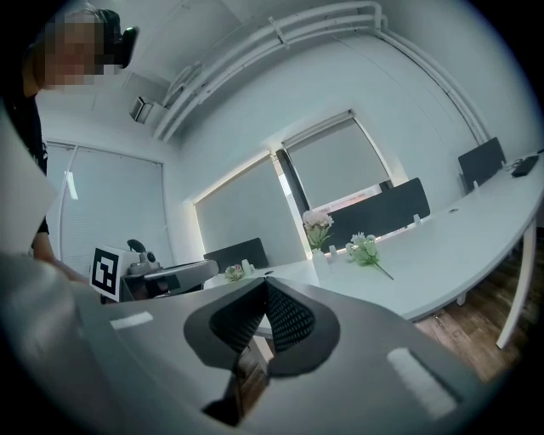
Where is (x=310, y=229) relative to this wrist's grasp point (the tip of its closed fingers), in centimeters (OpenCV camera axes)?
(18.3, 0.9, 42.2)

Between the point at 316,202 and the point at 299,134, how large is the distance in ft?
2.106

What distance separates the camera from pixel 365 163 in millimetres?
841

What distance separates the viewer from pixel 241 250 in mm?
1069

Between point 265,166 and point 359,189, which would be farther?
point 265,166

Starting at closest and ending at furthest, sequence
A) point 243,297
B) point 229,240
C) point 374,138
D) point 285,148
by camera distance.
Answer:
point 243,297 < point 374,138 < point 285,148 < point 229,240

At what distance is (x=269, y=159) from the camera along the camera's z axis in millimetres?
1158

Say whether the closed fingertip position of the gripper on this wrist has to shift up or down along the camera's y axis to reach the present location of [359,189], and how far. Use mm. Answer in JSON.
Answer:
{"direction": "up", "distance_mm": 258}

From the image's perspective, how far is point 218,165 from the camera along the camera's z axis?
1260 mm

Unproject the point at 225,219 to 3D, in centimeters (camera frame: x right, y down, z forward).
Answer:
(-48.3, 4.8, 138.8)

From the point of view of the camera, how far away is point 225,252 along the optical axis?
3.810 feet

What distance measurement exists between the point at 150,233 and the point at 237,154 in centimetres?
128.6

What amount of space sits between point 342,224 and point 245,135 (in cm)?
113.1

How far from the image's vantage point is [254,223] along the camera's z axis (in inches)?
47.87

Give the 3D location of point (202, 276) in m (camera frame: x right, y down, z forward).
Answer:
(-0.093, 0.086, 0.160)

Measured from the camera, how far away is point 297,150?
1.085 m

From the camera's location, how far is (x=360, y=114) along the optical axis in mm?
743

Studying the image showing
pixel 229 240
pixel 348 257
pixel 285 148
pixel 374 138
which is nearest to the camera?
pixel 348 257

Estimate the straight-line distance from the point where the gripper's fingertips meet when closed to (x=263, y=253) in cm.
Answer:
90.2

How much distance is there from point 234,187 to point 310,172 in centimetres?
79.0

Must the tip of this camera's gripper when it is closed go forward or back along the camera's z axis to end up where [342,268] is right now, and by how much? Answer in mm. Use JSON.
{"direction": "forward", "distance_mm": 395}

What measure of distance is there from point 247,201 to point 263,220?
257mm

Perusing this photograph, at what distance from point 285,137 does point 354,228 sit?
94.0 cm

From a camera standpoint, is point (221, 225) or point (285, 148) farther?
point (221, 225)

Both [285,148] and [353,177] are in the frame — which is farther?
[285,148]

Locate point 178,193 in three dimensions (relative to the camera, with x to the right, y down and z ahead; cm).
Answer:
(-123.8, -30.0, 152.8)

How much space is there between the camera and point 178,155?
1662 mm
